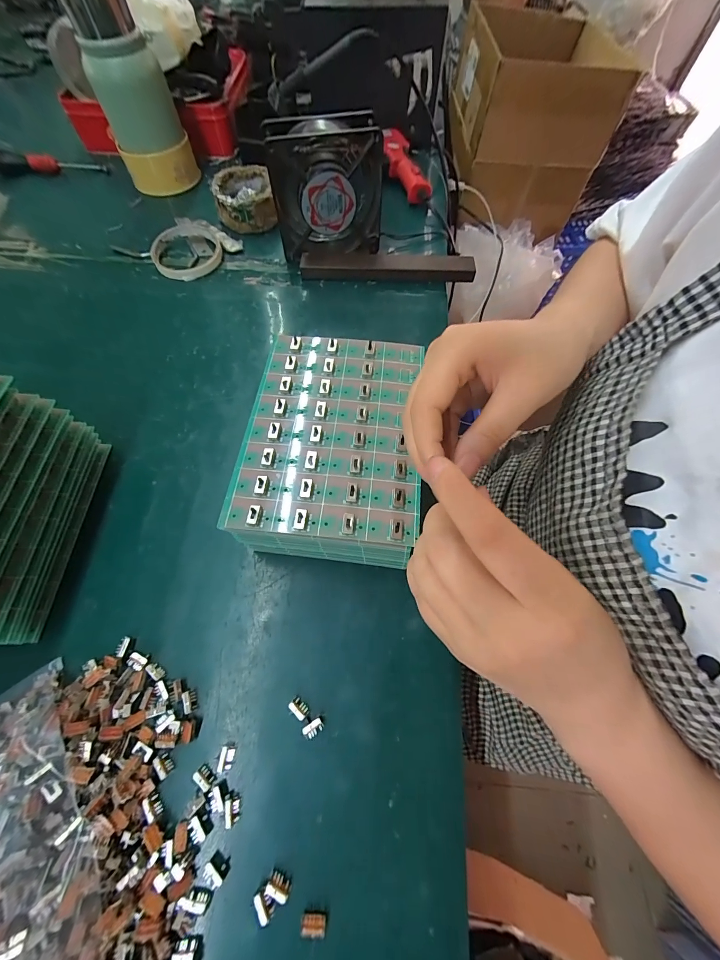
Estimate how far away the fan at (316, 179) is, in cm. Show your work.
Edges: (297, 116), (297, 265)
Real size across the view: about 17.1 cm
Apparent size = 265 - 116 = 149 px
Focal length: about 340 px
Distance from the camera = focal length * real size / apparent size = 340 * 17.1 / 149 = 39.0 cm
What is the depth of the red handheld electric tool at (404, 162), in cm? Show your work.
Edges: (384, 130), (422, 204)
Real size across the view: about 12.0 cm
Apparent size = sqrt((422 - 384)^2 + (204 - 130)^2) = 83 px
Distance from the camera = focal length * real size / apparent size = 340 * 12.0 / 83 = 49.2 cm
